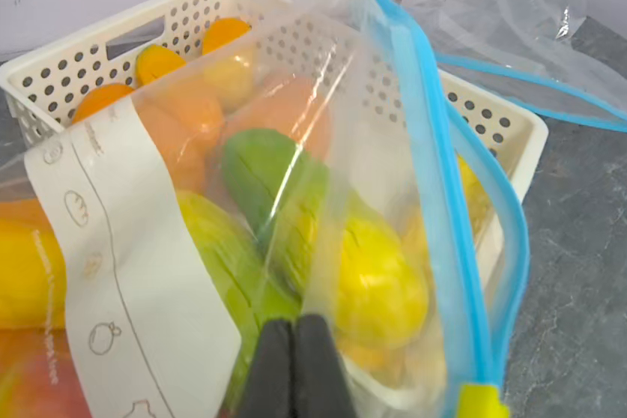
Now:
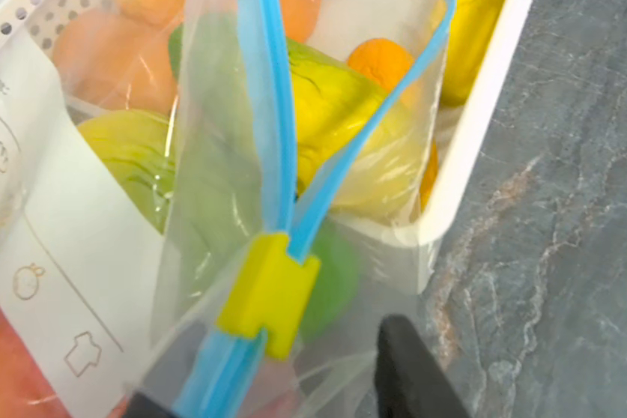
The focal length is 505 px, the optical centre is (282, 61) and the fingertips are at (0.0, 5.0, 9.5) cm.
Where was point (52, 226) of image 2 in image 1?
[140, 295]
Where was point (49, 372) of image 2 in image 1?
out of view
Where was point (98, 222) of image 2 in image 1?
[184, 303]
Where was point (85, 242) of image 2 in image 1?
[167, 318]
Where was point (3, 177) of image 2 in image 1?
[81, 231]
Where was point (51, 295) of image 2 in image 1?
[121, 357]
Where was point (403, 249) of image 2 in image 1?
[386, 409]
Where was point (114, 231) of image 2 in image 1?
[198, 316]
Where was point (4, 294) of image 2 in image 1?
[77, 343]
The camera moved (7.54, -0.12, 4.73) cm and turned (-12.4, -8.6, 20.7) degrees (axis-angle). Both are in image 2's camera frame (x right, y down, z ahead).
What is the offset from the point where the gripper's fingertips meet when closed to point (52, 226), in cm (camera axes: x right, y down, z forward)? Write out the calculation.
Same point in image 1: (140, 295)
Lens distortion: small
Corrected for the turn = (140, 295) rotated by (12.4, 8.6, -20.7) degrees = (289, 190)
Shift in x = 289 - 52 = 237 px
Pixels from centre = 289 - 282 = 7 px
Depth = (focal length * move right - pixels from centre * move ahead) / shift = (505 * 7.54 - 7 * 4.73) / 237 = (3807.7 - 33.11) / 237 = 3774.59 / 237 = 15.9 cm
Right of the camera ~ -7.2 cm
Down from the camera ~ 4.9 cm
From the fingertips = (right, down, depth) - fingertips = (-7.2, 4.9, 15.9) - (0.0, 5.0, 9.5) = (-7.2, -0.1, 6.4) cm
Would the fingertips close on that exact spot? no
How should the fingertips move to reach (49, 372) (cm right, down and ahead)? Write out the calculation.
Same point in image 1: out of view, so can't triangulate
Estimated depth ~ 14.1 cm
Right of the camera ~ -6.5 cm
Down from the camera ~ 8.2 cm
From the fingertips = (right, down, depth) - fingertips = (-6.5, 8.2, 14.1) - (0.0, 5.0, 9.5) = (-6.5, 3.2, 4.6) cm
Would the fingertips close on that exact spot? no
